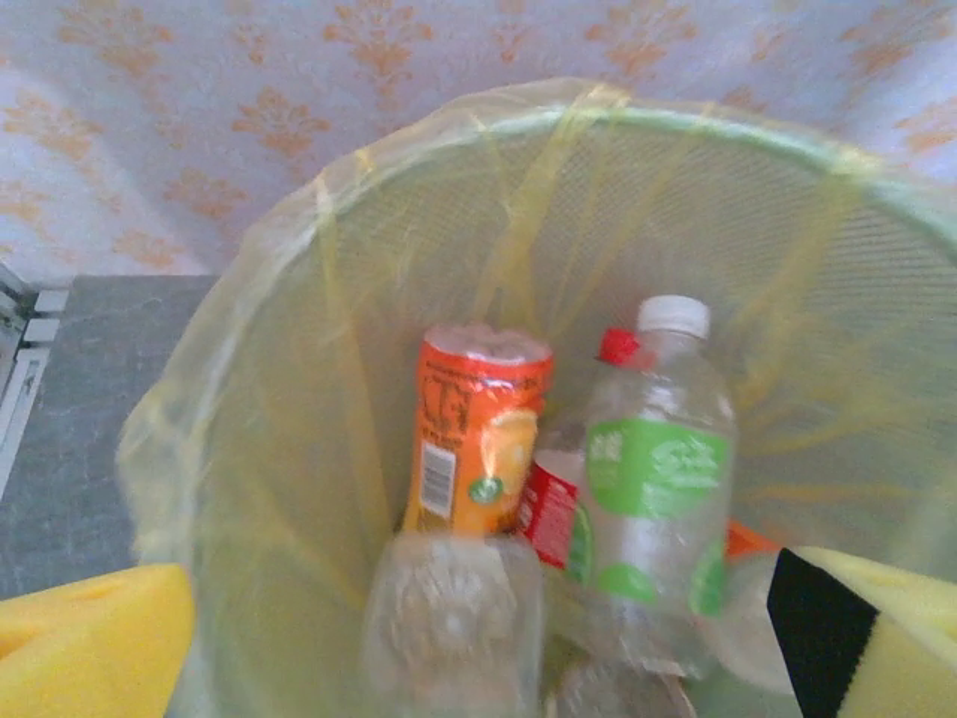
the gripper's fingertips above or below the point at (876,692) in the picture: above
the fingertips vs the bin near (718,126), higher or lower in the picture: lower
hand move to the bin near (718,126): 8.5 centimeters right, 5.6 centimeters up, 15.8 centimeters forward
